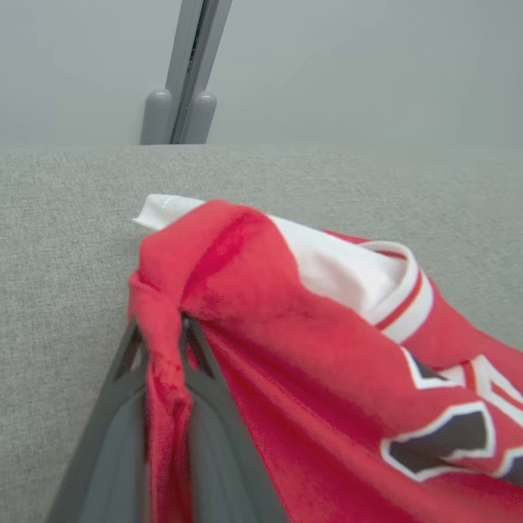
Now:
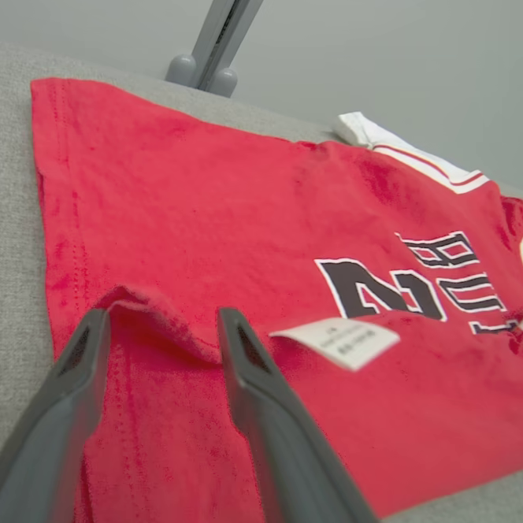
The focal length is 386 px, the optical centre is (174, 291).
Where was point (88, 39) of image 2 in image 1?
[60, 95]
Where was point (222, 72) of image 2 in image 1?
[200, 96]
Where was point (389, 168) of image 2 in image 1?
moved
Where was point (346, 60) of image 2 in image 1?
[324, 53]
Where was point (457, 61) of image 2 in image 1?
[439, 26]
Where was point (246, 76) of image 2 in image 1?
[226, 92]
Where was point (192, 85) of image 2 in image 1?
[173, 114]
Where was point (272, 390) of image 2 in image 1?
on the gripper
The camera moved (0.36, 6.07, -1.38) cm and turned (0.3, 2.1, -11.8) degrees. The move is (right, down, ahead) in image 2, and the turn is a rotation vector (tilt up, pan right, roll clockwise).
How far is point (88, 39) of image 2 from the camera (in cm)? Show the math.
Match in image 1: (60, 95)
Lens distortion: too large to triangulate
Estimated depth ≈ 53.5 cm
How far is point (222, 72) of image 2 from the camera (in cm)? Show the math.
Match in image 1: (200, 96)
Lens distortion: small
Corrected for the turn = (200, 96) rotated by (-0.3, -2.1, 11.8) degrees = (225, 107)
Shift in y = 107 - 72 = 35 px
Pixels from centre = 107 - 291 = -184 px
Depth = (focal length * move down - pixels from centre * move ahead) / shift = (386 * 6.07 - (-184) * (-1.38)) / 35 = (2343.02 - 253.92) / 35 = 2089.1 / 35 = 59.7 cm
